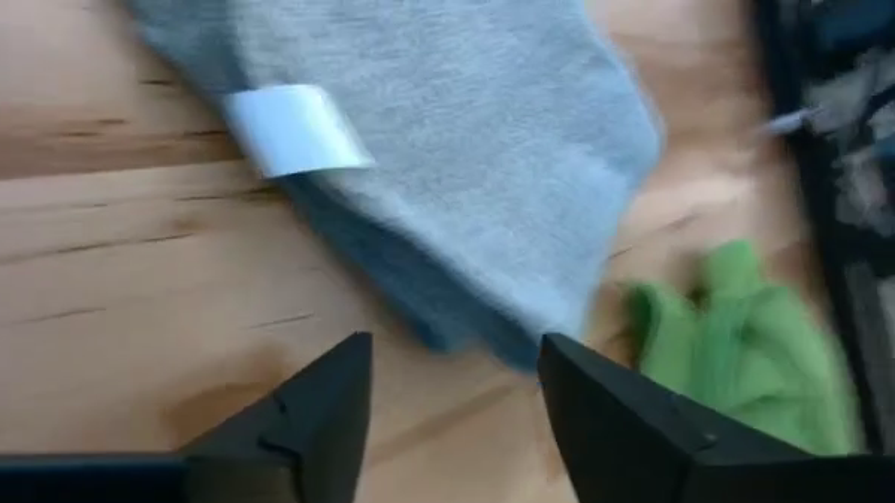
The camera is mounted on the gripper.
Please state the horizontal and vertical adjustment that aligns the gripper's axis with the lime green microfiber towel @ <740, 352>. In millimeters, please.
130mm right, 50mm down
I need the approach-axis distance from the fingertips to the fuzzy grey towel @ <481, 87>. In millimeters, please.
88mm
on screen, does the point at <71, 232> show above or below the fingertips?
Above
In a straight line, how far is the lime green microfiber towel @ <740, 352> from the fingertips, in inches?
6.5in
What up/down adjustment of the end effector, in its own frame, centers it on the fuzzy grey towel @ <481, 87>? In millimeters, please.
59mm up
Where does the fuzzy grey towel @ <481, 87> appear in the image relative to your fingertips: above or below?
Above
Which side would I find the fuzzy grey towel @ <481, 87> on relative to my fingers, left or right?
Right
